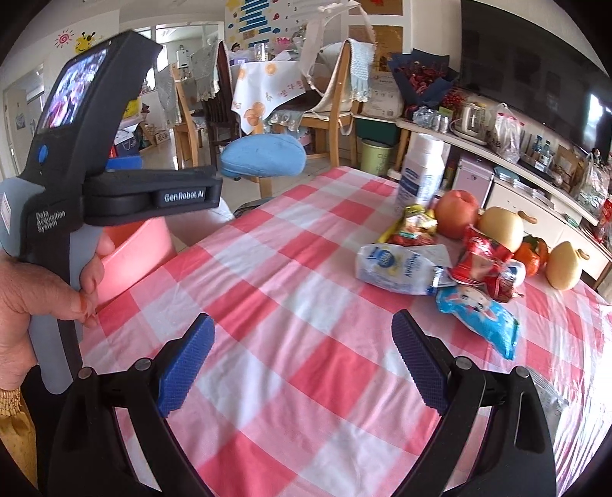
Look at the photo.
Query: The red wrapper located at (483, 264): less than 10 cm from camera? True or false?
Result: false
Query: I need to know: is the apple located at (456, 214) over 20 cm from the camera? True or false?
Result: true
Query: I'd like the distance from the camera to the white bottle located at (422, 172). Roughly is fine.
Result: about 28 cm
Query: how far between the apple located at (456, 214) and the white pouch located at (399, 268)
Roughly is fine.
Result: about 14 cm
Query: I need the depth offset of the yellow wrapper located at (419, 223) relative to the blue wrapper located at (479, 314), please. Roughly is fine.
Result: about 11 cm
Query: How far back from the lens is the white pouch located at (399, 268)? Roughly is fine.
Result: about 23 cm
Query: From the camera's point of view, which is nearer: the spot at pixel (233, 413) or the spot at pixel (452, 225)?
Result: the spot at pixel (233, 413)
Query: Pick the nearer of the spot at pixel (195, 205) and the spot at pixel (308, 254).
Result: the spot at pixel (195, 205)
